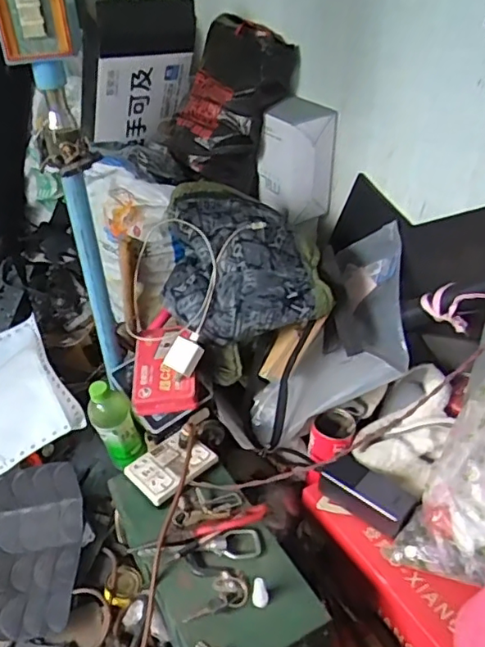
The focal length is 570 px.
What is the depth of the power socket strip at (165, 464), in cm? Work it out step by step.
Edge pixels: (138, 490), (201, 442)
Actual size ≈ 11.7 cm
Size in pixels = √((201 − 138)² + (490 − 442)²) = 79 px
Depth = focal length × actual size ÷ size in pixels = 570 × 11.7 ÷ 79 = 84.4 cm
